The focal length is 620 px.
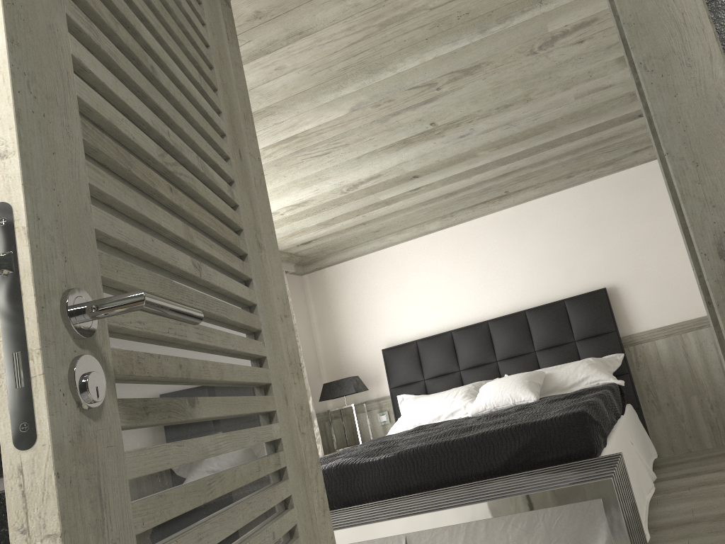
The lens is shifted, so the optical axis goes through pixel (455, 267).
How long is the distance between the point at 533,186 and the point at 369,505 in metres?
3.78

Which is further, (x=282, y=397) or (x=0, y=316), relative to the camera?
(x=282, y=397)

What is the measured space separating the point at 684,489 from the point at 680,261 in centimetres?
223

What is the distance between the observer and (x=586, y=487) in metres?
2.46

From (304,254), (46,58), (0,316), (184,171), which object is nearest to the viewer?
(0,316)

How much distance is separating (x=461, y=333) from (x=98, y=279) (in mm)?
5543

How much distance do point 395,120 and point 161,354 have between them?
326 centimetres

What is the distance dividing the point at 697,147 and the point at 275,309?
1.15 meters

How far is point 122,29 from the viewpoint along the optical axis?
42.6 inches

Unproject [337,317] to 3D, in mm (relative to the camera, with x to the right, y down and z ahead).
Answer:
(-1312, 559, 6877)

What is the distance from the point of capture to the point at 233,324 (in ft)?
4.47

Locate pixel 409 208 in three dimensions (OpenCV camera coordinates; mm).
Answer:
(-436, -562, 5914)

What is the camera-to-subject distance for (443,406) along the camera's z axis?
5.67 metres

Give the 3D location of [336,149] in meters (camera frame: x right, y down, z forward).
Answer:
(-0.81, -0.80, 4.23)

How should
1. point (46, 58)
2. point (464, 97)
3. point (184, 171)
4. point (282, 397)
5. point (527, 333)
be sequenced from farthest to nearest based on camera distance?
point (527, 333)
point (464, 97)
point (282, 397)
point (184, 171)
point (46, 58)

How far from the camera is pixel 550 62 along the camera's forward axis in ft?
12.3

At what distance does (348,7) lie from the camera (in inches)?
110

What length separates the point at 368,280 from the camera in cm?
680

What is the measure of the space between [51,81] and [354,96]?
2.88 meters

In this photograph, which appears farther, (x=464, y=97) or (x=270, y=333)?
(x=464, y=97)

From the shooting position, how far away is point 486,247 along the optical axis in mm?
6410

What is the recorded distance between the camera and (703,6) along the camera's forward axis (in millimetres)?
1177

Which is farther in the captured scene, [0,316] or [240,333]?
[240,333]
